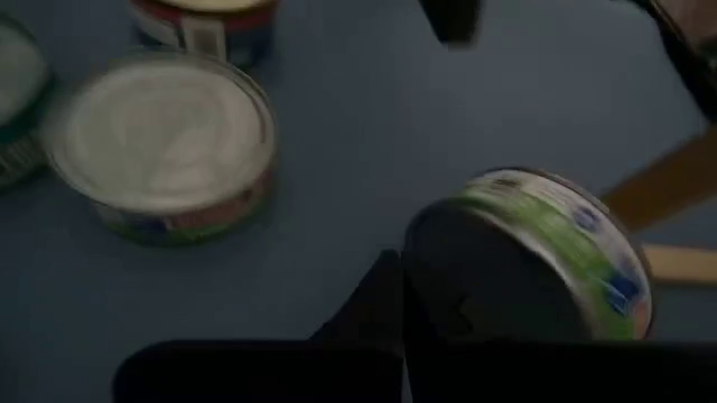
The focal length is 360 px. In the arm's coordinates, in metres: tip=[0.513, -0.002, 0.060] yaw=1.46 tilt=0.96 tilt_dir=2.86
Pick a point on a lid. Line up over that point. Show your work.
Lid: at (24, 66)
Going straight down, the gripper lands at: (349, 324)
Error right in the picture ~ -0.146 m
Error up in the picture ~ 0.083 m
Picture right, in the arm's axes = (cos(yaw), sin(yaw)) = (cos(1.46), sin(1.46)) = (0.111, 0.994)
Picture up, in the arm's axes = (-sin(yaw), cos(yaw)) = (-0.994, 0.111)
Move = error right * picture right + error up * picture up = -0.146 * (0.111, 0.994) + 0.083 * (-0.994, 0.111) = (-0.099, -0.136) m
Target = tip + move = (0.513, -0.002) + (-0.099, -0.136) = (0.414, -0.138) m
Distance to move = sqrt((-0.099)**2 + (-0.136)**2) = 0.168 m
Lined up already (within 0.02 m)? 0.168 >= 0.02, so no
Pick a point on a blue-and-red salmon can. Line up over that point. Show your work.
Blue-and-red salmon can: at (217, 28)
Going straight down, the gripper lands at: (349, 324)
Error right in the picture ~ -0.081 m
Error up in the picture ~ 0.132 m
Picture right, in the arm's axes = (cos(yaw), sin(yaw)) = (cos(1.46), sin(1.46)) = (0.111, 0.994)
Picture up, in the arm's axes = (-sin(yaw), cos(yaw)) = (-0.994, 0.111)
Move = error right * picture right + error up * picture up = -0.081 * (0.111, 0.994) + 0.132 * (-0.994, 0.111) = (-0.140, -0.066) m
Target = tip + move = (0.513, -0.002) + (-0.140, -0.066) = (0.373, -0.068) m
Distance to move = sqrt((-0.140)**2 + (-0.066)**2) = 0.155 m
Lined up already (within 0.02 m)? 0.155 >= 0.02, so no
